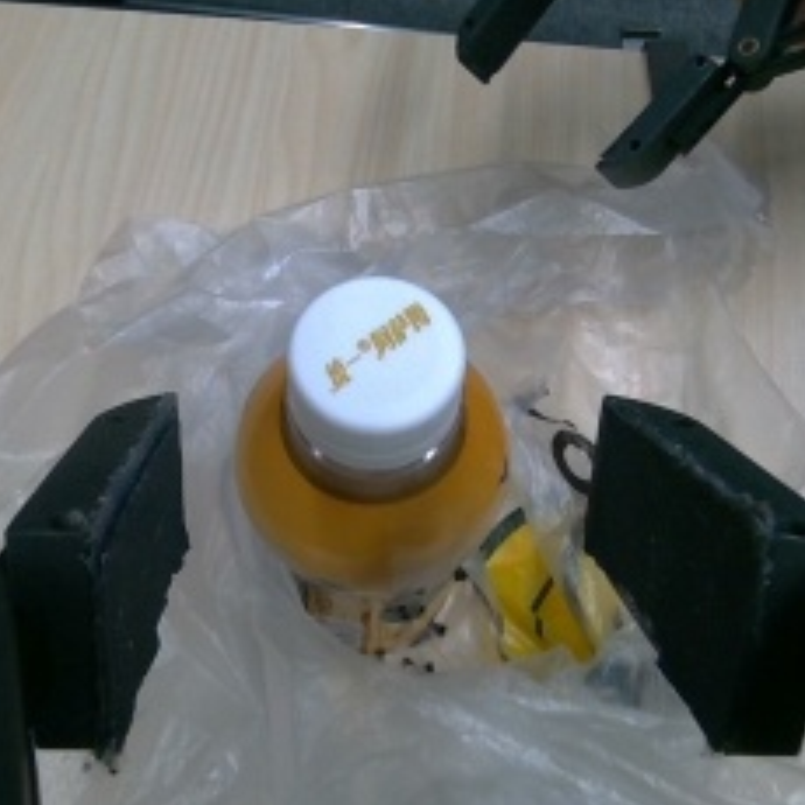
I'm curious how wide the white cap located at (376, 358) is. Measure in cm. 2.9 centimetres
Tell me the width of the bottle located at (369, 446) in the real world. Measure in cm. 5.5 centimetres
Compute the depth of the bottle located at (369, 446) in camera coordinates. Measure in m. 0.126 metres
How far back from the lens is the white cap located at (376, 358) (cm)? 12.5 centimetres
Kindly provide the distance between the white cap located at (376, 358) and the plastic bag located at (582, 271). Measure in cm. 20.1 centimetres
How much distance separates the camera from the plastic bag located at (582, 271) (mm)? 297 millimetres
